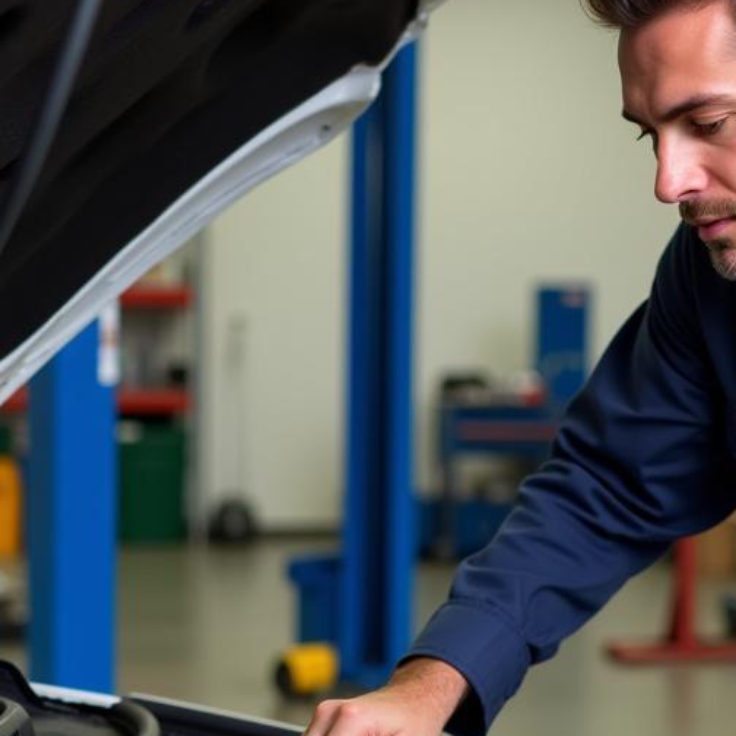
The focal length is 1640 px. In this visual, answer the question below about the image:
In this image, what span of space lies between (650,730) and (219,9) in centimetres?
394

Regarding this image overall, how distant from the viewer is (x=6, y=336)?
1573mm

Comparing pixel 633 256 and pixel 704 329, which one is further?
pixel 633 256

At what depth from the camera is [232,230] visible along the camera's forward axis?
946cm

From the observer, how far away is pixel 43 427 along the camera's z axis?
3.53 m

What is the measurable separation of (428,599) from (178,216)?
20.0 ft

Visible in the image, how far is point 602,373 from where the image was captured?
1.80m

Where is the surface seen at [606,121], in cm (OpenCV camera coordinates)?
(141, -145, 979)

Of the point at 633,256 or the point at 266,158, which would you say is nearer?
the point at 266,158

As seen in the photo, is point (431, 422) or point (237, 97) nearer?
point (237, 97)

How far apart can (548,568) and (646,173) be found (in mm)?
8445

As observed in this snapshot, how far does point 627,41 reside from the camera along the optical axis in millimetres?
1398

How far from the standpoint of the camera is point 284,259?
9.56m

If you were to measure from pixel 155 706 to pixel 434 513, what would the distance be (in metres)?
7.46

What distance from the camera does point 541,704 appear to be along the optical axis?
523 centimetres

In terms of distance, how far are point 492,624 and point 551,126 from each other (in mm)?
8349

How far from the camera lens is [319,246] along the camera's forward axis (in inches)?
374

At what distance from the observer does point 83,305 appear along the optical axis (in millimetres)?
1604

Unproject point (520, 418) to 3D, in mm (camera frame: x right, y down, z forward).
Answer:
(821, 270, 8815)

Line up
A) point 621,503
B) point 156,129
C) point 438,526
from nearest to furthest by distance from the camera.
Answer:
point 156,129 < point 621,503 < point 438,526

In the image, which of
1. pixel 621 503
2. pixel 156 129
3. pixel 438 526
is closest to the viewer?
pixel 156 129

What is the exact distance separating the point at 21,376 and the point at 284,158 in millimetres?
343

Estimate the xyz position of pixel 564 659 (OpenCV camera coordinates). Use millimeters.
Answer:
(737, 1093, 6079)
